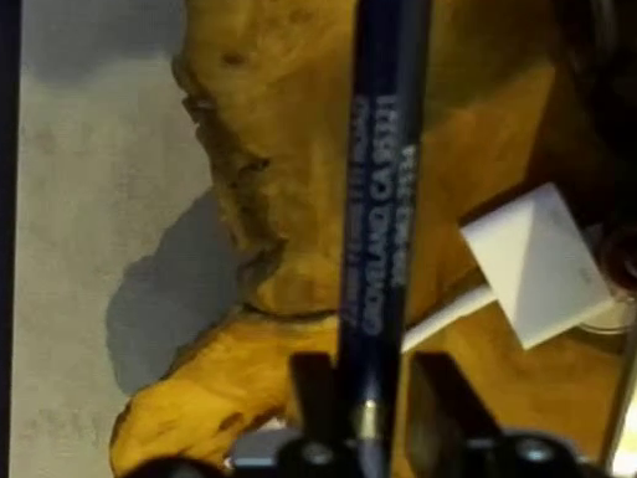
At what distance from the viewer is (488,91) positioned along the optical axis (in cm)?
24.5

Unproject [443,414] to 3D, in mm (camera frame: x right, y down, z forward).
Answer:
(20, 28, 148)

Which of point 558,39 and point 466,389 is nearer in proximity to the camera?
point 466,389

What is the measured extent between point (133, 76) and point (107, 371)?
0.101 metres

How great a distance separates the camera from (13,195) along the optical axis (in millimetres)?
306

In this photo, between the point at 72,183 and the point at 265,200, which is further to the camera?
the point at 72,183

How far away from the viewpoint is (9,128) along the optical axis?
0.979ft

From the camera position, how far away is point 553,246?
0.253 metres

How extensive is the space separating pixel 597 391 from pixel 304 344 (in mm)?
86

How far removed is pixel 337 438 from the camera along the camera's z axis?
133 mm

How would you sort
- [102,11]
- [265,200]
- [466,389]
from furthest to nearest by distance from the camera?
[102,11] → [265,200] → [466,389]

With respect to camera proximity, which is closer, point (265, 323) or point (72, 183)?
point (265, 323)

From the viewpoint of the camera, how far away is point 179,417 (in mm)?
252

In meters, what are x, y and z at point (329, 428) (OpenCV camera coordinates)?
(0.002, 0.028, 0.136)

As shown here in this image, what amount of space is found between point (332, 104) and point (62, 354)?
0.454ft

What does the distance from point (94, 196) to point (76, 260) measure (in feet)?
0.076

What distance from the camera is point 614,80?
24.2cm

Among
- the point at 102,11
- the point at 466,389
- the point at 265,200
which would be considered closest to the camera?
the point at 466,389

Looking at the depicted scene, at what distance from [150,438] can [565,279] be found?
12.1 cm

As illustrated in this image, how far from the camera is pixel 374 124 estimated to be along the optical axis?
150mm

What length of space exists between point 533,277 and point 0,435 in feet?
0.673

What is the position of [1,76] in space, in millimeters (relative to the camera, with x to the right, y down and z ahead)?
(-104, -53, 293)

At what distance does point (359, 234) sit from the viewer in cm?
15.3
